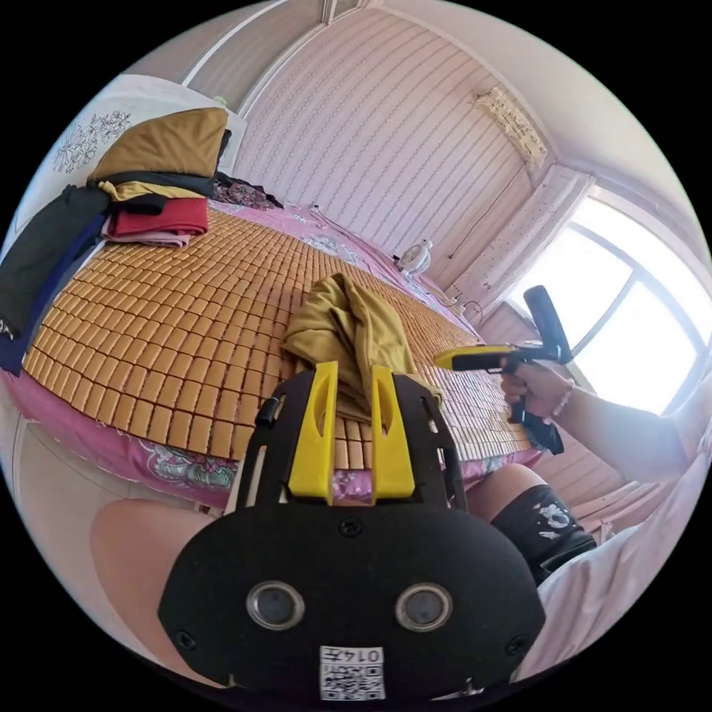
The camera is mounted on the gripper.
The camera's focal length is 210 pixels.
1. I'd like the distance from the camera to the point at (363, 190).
160.0 cm
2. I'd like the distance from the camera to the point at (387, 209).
176.5 cm
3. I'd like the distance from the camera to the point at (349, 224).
184.9 cm
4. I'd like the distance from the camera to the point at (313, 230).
111.0 cm
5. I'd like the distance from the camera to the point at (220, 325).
30.0 cm
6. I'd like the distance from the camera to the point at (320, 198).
160.4 cm
